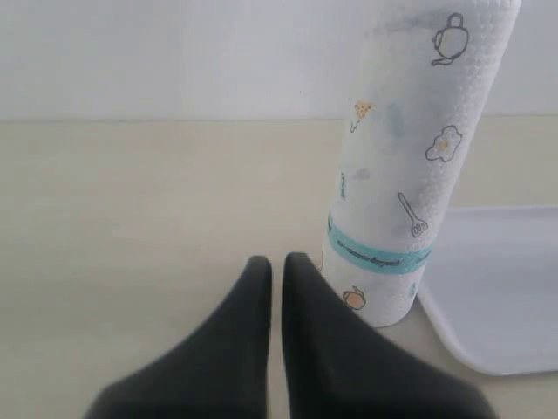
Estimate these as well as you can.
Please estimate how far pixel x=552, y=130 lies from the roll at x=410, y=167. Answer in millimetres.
Straight line: 566 mm.
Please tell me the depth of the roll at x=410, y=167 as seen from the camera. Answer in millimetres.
I'd estimate 261 mm.
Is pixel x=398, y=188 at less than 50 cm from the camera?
yep
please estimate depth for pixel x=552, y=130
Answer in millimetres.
That's 692 mm.
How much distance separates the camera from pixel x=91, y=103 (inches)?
It's roughly 25 in from the lens.
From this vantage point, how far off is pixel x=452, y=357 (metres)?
Around 0.32 m.
